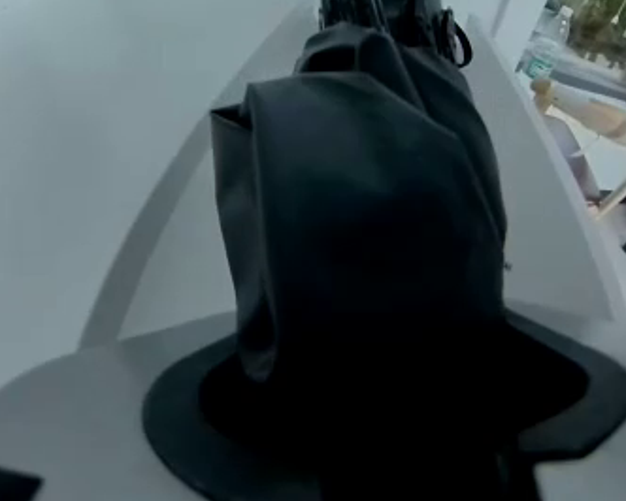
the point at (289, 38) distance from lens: 174 millimetres
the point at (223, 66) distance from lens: 135 millimetres
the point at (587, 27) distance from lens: 650 millimetres
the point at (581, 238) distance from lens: 104 millimetres
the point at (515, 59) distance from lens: 495 millimetres
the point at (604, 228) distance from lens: 809 millimetres
